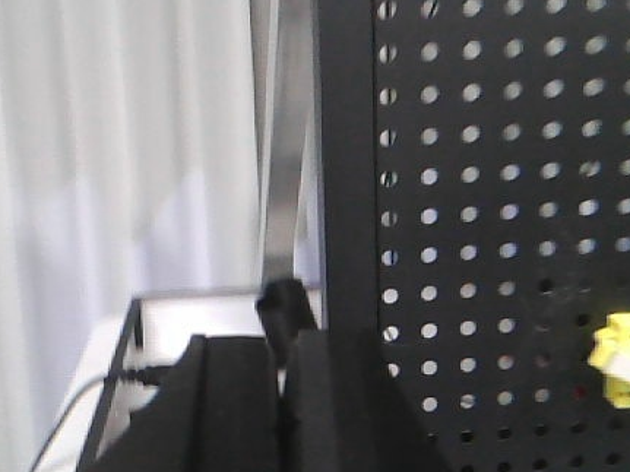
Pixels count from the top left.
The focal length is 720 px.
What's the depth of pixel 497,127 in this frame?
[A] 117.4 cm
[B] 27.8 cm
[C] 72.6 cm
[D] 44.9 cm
B
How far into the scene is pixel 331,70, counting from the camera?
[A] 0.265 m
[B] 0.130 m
A
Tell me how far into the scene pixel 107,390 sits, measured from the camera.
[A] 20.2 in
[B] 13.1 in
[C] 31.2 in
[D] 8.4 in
A
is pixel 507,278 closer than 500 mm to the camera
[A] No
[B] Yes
B
